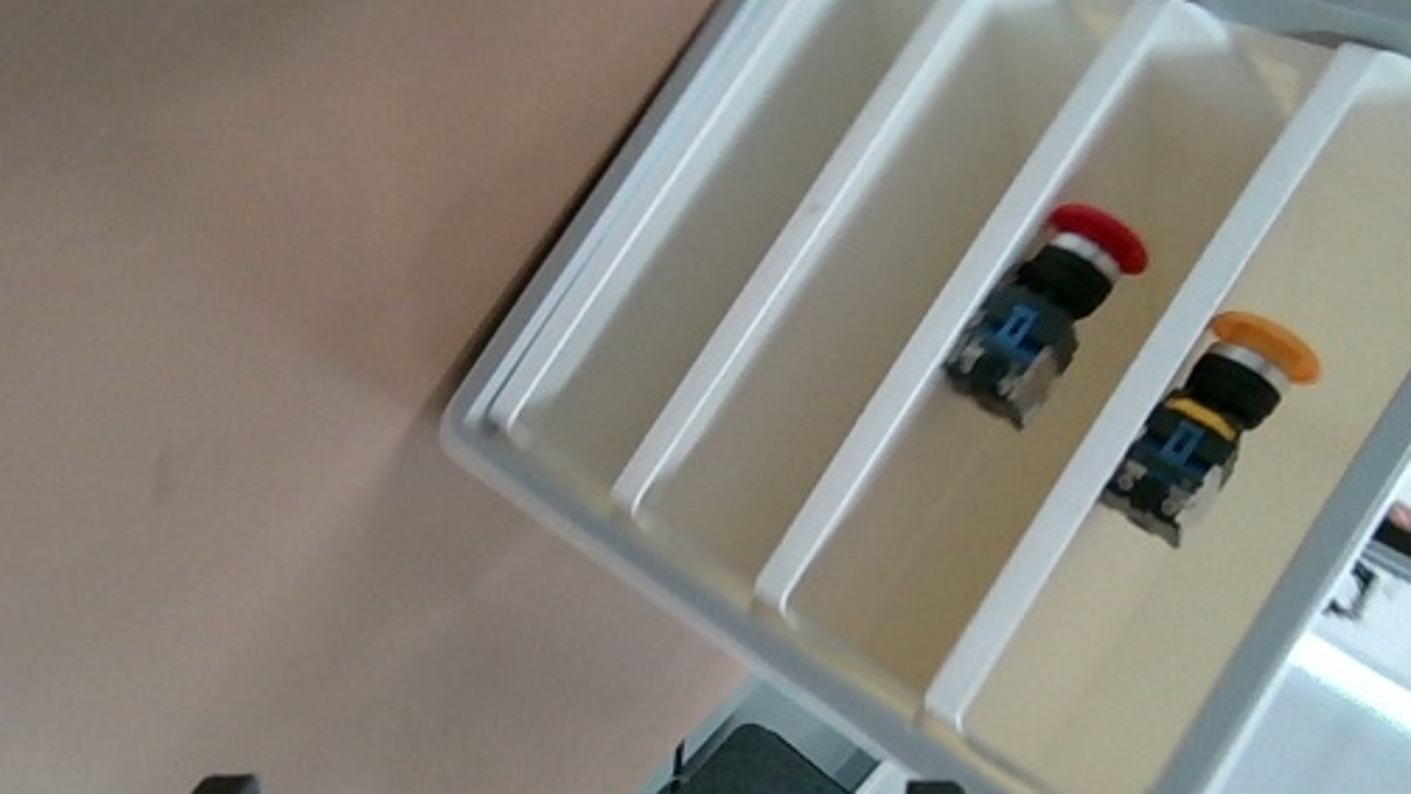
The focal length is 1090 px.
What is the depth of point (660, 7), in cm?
41.7
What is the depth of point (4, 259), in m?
0.29
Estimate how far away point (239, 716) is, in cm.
44.9
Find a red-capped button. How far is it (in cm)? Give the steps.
Pixel: (1075, 220)
Endpoints: (1061, 207), (1146, 262)
Apparent span = √((1146 - 1061)² + (262 - 207)²) = 101 px
Actual span ≈ 3.5 cm
Depth = focal length · actual span / apparent span = 1090 · 3.5 / 101 = 37.8 cm
